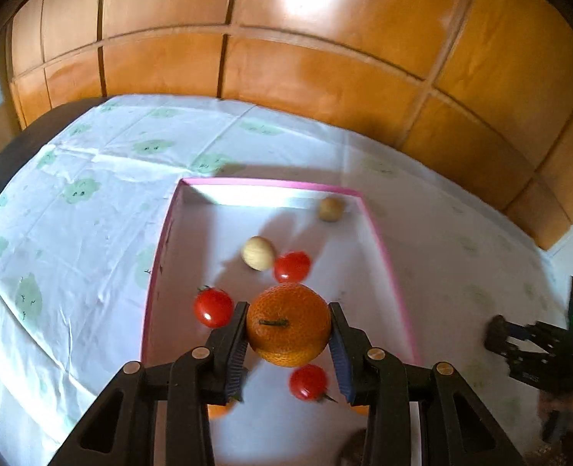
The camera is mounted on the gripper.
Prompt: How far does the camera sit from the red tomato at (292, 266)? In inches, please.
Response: Roughly 6.9 inches from the viewpoint.

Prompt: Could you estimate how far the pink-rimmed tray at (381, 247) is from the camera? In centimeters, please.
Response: The depth is 20.1 centimeters.

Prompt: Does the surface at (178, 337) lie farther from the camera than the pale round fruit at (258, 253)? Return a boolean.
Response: False

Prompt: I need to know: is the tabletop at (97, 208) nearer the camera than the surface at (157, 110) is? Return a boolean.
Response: True

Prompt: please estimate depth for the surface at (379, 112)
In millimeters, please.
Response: That's 388 millimeters.

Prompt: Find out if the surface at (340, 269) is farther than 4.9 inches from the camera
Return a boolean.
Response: True

